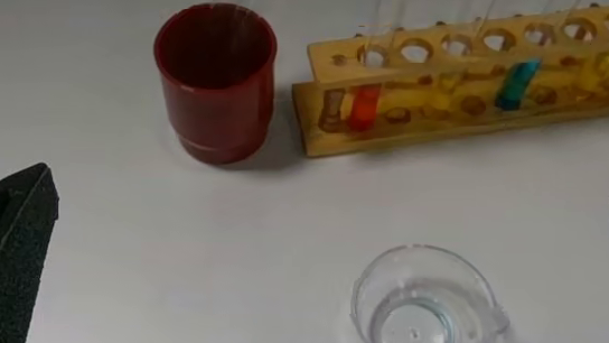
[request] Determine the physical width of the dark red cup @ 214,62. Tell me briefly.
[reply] The real width of the dark red cup @ 214,62 is roughly 7.2 centimeters.
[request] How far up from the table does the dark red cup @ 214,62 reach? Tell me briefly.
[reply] In this pose, the height of the dark red cup @ 214,62 is 8.6 centimeters.
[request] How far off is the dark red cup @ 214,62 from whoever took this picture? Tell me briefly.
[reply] The camera is separated from the dark red cup @ 214,62 by 52.2 centimeters.
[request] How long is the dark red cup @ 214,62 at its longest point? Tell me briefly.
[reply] The length of the dark red cup @ 214,62 is about 11.2 centimeters.
